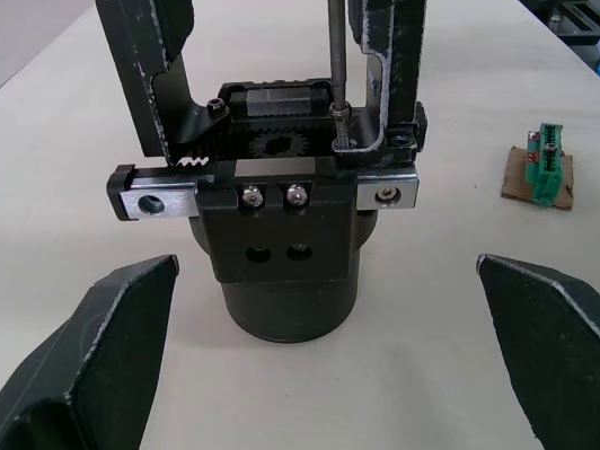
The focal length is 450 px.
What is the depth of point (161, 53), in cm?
8.9
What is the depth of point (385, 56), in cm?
9.2
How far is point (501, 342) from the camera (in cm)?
9.1
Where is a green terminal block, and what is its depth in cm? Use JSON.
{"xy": [544, 171], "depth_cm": 18.0}
